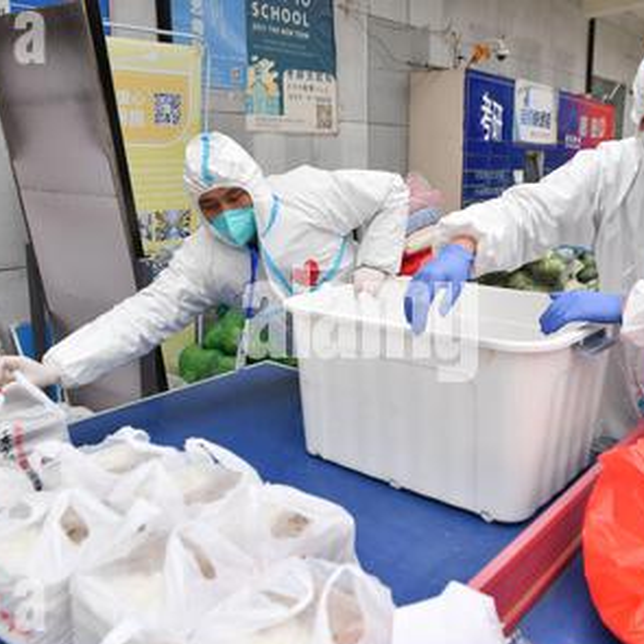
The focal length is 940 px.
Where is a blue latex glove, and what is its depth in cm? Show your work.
Pixel: (435, 282)
Opposite edges: (409, 324), (466, 249)
Apparent size = √((466 - 409)² + (324 - 249)²) = 94 px
True size ≈ 17.2 cm
Distance = focal length × true size / apparent size = 940 × 17.2 / 94 = 172.0 cm
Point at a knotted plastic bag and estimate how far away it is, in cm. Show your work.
Pixel: (302, 614)
Opposite edges: (197, 627), (394, 605)
Apparent size = √((394 - 197)² + (627 - 605)²) = 198 px
True size ≈ 23.3 cm
Distance = focal length × true size / apparent size = 940 × 23.3 / 198 = 110.6 cm
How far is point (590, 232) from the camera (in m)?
2.056
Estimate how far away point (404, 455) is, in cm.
158.4
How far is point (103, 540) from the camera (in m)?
1.238
